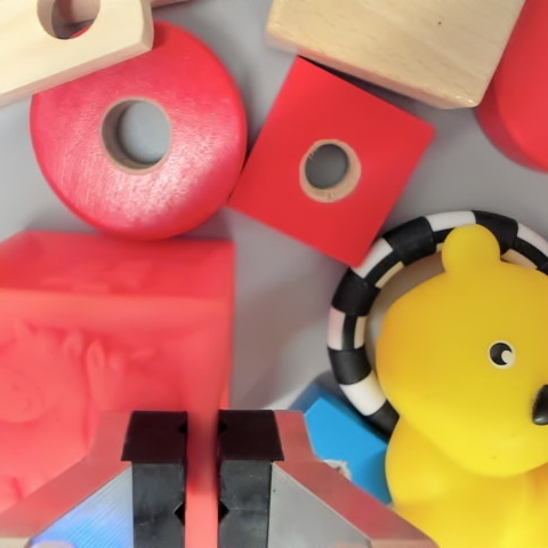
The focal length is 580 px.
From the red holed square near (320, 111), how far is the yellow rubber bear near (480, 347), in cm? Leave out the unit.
6.0
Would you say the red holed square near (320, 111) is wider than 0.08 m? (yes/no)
No
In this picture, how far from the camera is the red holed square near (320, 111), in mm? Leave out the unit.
127
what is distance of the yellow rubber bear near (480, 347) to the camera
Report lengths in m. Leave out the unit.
0.115
